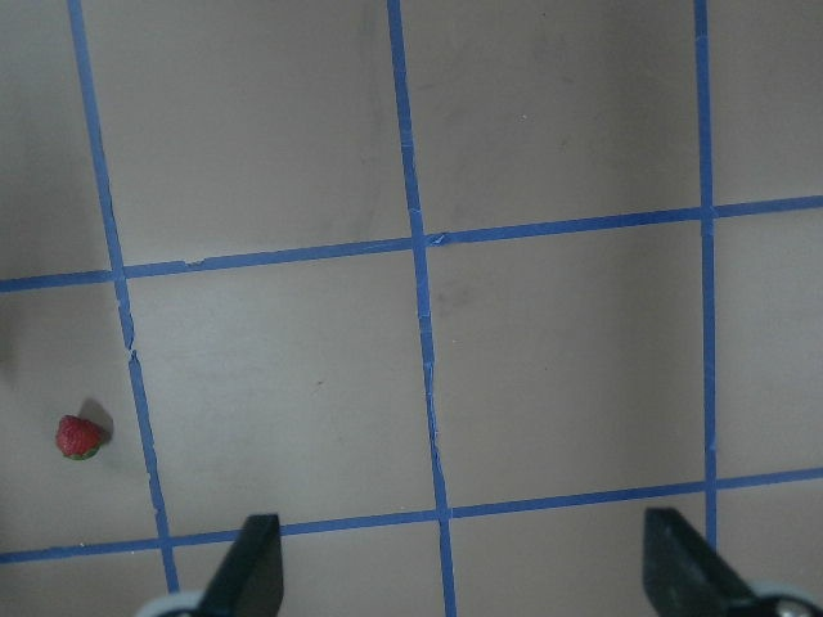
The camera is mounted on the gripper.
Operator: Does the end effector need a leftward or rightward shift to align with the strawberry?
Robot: left
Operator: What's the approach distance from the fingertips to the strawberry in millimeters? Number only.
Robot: 307
